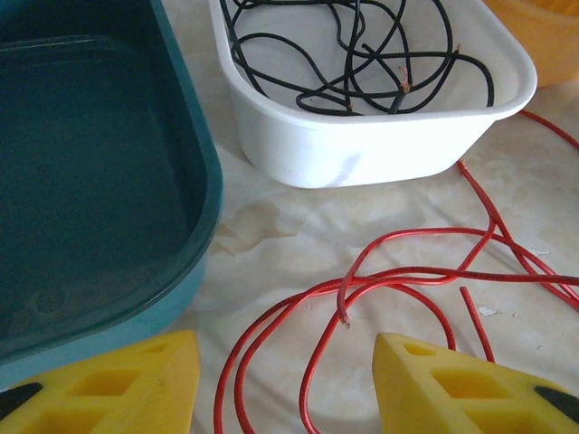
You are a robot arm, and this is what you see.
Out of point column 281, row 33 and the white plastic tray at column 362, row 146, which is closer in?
the white plastic tray at column 362, row 146

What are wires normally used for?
Carrying electricity or electrical signals

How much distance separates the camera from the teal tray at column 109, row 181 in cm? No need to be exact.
19 cm

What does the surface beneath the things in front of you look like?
Pale and off-white, with beige blotches

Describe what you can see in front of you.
Red wires lie in loose curves across a pale surface, and a white container behind them holds tangled black wires. A large, empty teal container is on the left, and part of an orange object shows at the top right. Your two yellow gripper fingers are visible at the bottom.

